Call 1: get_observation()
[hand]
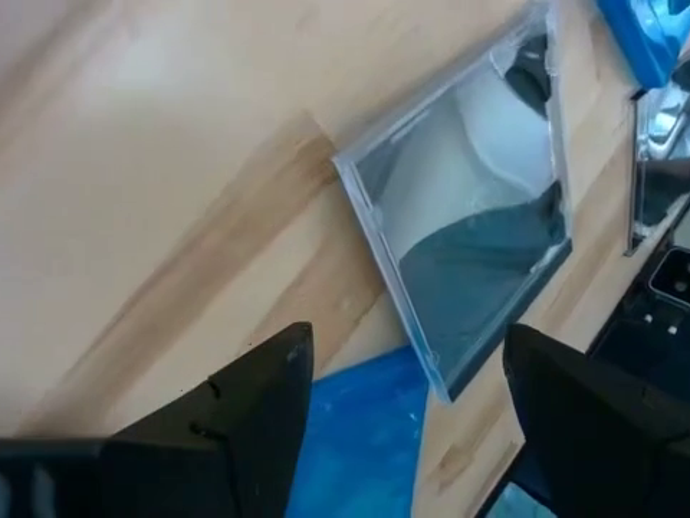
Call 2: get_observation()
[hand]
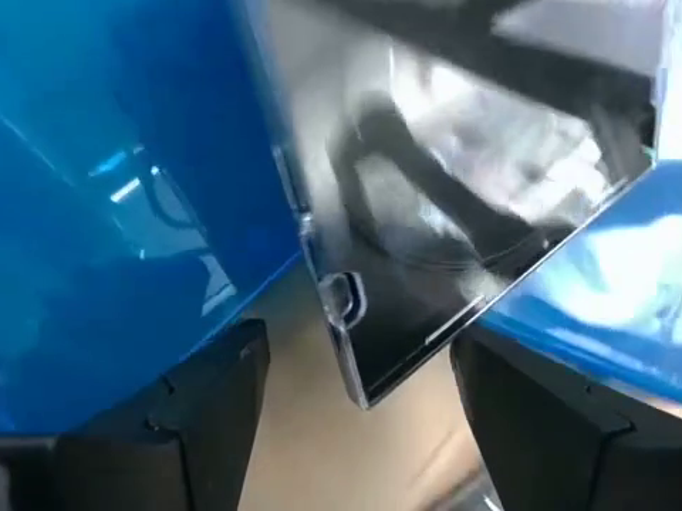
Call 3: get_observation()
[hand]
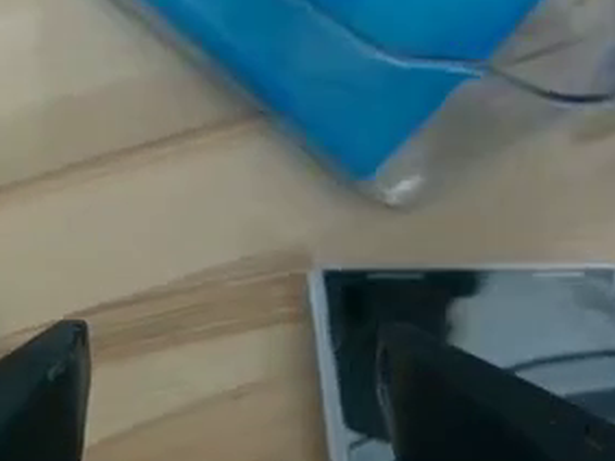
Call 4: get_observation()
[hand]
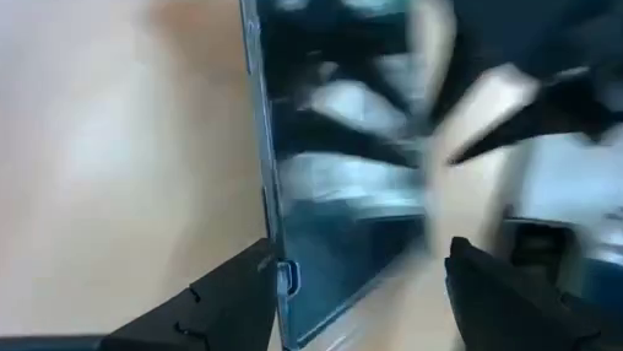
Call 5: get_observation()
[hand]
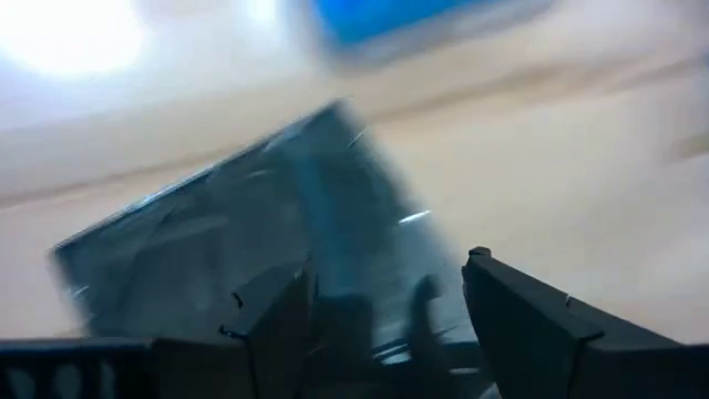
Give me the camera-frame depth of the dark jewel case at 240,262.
0.14 metres
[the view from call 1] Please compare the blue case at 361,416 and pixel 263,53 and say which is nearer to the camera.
pixel 263,53
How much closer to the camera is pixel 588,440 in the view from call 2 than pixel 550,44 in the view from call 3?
0.29 metres
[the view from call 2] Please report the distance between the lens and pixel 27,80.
0.11 metres
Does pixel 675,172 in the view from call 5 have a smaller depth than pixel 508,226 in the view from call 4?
yes
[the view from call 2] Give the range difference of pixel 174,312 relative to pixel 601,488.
0.06 metres
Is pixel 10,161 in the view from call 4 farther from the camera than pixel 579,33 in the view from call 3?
no
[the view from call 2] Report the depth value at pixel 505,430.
0.08 metres
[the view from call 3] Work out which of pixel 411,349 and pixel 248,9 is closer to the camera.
pixel 411,349
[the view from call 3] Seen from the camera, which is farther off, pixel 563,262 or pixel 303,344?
pixel 563,262
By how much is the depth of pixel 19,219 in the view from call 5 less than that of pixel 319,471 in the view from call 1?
0.09 metres
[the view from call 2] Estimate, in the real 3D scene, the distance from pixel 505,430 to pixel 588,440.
0.02 metres
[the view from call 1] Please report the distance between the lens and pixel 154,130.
0.14 metres
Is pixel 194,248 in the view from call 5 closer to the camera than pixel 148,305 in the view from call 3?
yes
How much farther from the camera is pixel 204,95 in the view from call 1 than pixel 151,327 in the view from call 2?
0.03 metres
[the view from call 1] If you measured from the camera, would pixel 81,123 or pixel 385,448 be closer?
pixel 81,123
